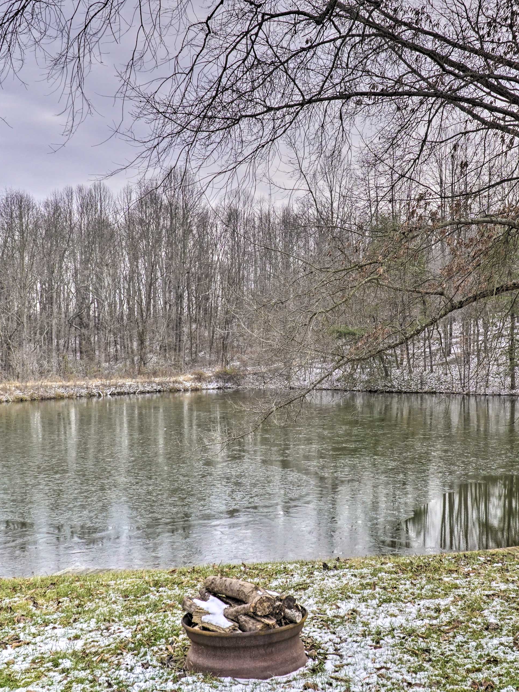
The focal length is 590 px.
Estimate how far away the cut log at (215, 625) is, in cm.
337.1
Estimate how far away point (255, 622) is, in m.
3.37
